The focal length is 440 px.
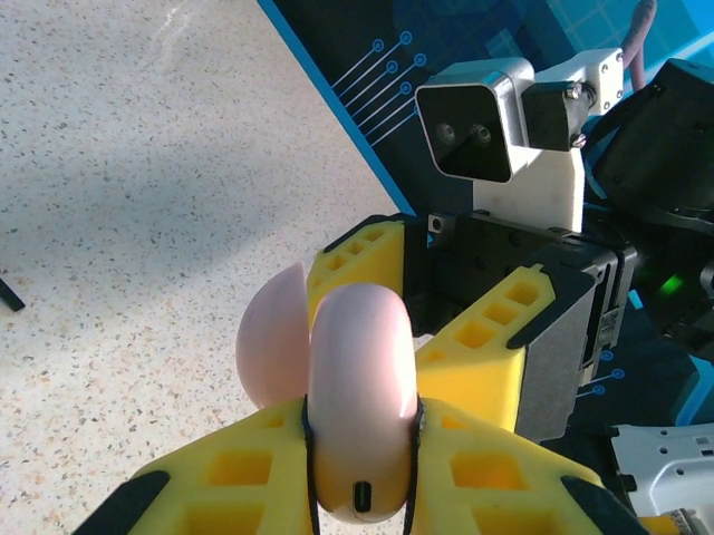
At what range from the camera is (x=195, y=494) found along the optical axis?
6.3 centimetres

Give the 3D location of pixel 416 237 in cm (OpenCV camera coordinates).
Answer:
(2.8, -1.4, 20.5)

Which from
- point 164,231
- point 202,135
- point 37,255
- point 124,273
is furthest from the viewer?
point 202,135

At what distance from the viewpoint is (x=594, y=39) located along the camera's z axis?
1.754 feet

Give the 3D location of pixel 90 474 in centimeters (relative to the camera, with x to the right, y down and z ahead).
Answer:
(-13.5, 10.6, 21.9)

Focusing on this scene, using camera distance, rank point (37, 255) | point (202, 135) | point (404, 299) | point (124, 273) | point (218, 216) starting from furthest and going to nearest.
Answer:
point (202, 135)
point (218, 216)
point (124, 273)
point (37, 255)
point (404, 299)

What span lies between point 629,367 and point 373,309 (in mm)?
741

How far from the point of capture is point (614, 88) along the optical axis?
16.0cm

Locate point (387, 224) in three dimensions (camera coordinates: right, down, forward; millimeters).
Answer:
(14, -20, 202)

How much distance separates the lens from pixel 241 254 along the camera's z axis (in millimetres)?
367

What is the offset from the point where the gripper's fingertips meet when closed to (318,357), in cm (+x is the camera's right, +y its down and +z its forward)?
(-0.8, -1.8, -1.5)

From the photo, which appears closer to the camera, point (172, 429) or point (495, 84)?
point (495, 84)

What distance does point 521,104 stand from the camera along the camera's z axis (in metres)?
0.15

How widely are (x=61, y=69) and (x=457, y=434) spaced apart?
375 mm

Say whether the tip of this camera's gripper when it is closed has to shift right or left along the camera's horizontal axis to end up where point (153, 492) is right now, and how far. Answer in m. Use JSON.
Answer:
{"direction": "left", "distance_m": 0.031}

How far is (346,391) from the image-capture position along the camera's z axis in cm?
7.4

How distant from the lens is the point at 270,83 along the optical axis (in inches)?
20.95

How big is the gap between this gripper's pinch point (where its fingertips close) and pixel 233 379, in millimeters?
235

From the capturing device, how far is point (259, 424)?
79 mm

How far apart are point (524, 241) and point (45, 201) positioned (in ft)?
0.90

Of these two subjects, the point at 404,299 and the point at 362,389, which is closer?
the point at 362,389

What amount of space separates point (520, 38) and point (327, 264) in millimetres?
528

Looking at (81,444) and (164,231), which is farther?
(164,231)

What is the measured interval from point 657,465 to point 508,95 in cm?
36.5

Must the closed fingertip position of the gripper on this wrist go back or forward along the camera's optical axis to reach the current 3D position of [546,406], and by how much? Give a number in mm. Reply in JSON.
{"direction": "forward", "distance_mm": 45}

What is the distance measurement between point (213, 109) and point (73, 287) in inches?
9.51

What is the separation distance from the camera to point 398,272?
0.20 meters
